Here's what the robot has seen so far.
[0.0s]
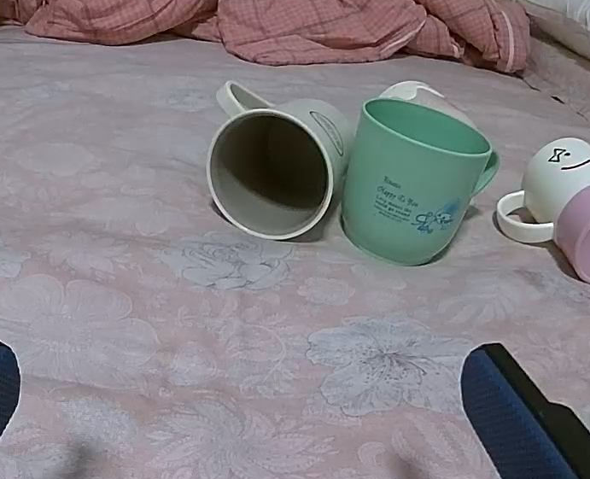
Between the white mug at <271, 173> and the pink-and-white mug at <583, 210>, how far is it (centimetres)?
Approx. 22.6 cm.
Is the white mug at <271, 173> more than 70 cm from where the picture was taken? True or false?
False.
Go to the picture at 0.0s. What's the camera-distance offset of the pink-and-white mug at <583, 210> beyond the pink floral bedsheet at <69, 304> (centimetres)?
Approx. 9.1 cm.
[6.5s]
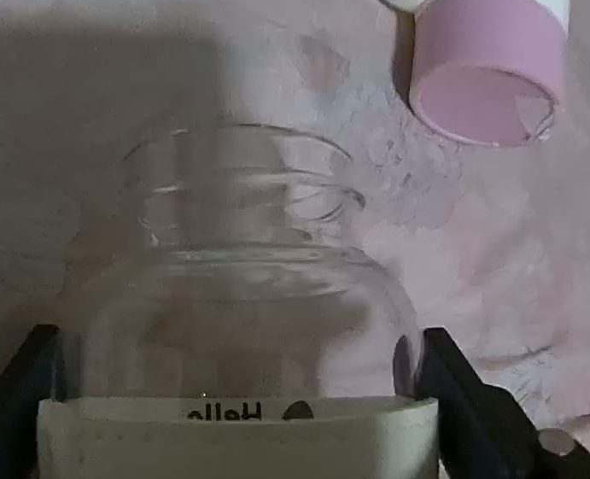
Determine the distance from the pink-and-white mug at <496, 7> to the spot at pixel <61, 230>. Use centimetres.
Approx. 16.0 cm.
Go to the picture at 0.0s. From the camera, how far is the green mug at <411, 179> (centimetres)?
Approx. 30.2 cm.
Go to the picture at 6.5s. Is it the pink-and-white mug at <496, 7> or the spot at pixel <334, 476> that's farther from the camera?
The pink-and-white mug at <496, 7>.
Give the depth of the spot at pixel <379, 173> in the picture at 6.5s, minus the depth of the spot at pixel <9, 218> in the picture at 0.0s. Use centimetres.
-10.2 cm.
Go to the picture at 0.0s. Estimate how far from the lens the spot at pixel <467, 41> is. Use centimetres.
Approx. 106.7 cm.
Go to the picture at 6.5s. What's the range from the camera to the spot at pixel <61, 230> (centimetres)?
Approx. 11.7 cm.
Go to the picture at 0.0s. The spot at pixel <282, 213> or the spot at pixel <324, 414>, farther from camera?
The spot at pixel <282, 213>.
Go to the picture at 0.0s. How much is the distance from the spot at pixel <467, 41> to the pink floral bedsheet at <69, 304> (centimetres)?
Approx. 107.9 cm.
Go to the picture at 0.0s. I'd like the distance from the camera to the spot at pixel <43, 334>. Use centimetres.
Approx. 20.6 cm.
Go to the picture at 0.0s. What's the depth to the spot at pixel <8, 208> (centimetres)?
Approx. 29.6 cm.
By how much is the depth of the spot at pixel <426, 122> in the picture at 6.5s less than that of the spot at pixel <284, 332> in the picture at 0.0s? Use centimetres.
4.1 cm.
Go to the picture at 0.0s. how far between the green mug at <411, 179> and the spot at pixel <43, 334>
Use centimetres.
Approx. 21.4 cm.
